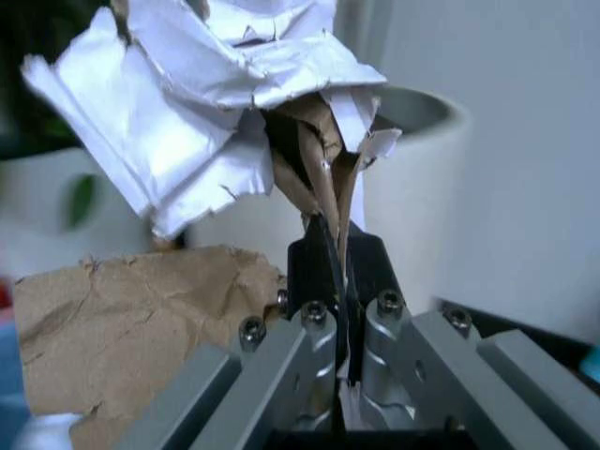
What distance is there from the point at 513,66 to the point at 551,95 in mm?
84

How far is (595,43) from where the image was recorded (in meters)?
0.550

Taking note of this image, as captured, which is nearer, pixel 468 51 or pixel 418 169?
pixel 418 169

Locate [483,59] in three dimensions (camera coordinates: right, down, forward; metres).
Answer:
(0.393, -0.268, 0.634)

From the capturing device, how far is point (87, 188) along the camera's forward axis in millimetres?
584

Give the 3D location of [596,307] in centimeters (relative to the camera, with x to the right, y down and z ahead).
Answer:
(66.4, 13.1, 66.5)

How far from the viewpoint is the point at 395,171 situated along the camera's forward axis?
0.295m

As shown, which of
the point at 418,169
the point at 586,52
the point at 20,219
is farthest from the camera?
the point at 20,219

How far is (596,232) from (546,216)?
3.48 inches

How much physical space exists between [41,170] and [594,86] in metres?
1.130

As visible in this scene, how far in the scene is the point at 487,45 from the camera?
623 mm

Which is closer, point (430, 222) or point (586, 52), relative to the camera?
point (430, 222)

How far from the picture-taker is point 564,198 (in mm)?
636

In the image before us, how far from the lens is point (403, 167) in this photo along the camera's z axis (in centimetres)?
29.7

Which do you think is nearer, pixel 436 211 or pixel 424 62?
pixel 436 211

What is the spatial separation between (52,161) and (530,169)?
3.443 ft

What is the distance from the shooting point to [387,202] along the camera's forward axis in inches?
11.92

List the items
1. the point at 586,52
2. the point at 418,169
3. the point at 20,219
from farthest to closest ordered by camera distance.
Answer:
the point at 20,219
the point at 586,52
the point at 418,169

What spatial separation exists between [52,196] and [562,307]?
3.906 feet

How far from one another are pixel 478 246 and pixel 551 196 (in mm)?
165

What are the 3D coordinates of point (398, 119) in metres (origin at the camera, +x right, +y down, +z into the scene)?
(0.185, -0.149, 0.553)

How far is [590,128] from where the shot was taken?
1.922 ft

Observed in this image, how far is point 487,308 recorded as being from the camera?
0.779 meters
